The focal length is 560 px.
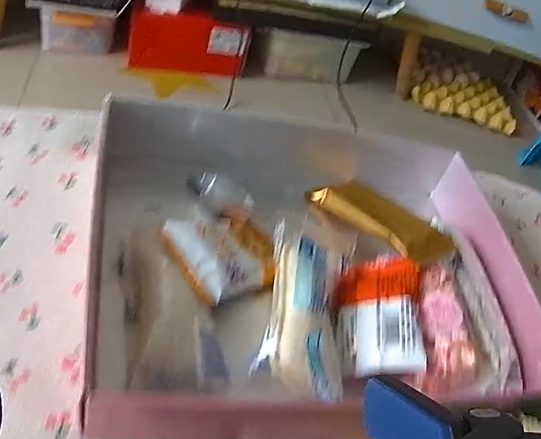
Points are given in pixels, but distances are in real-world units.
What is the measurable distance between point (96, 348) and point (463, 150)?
106.7cm

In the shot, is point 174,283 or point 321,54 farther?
point 321,54

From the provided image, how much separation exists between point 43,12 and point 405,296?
951 millimetres

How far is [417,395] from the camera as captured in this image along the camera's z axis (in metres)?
0.119

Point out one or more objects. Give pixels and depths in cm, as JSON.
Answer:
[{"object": "shallow pink box", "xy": [500, 256], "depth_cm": 34.4}]

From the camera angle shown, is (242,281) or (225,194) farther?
(225,194)

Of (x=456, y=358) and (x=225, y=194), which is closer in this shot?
(x=456, y=358)

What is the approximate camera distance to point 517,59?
1469 millimetres

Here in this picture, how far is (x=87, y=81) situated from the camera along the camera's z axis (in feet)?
3.236

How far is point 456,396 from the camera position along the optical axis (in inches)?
9.66

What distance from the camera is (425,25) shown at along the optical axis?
1.071m

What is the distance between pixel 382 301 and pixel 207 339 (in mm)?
98

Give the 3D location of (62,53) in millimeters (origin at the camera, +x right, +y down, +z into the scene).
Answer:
(-405, -338, 1033)

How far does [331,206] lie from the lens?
362 mm

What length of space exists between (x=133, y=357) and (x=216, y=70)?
3.012ft

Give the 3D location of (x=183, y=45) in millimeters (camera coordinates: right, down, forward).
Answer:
(-158, -333, 1030)

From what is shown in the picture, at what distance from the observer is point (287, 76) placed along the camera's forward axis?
1155 mm

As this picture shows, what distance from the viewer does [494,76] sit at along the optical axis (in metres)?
1.489
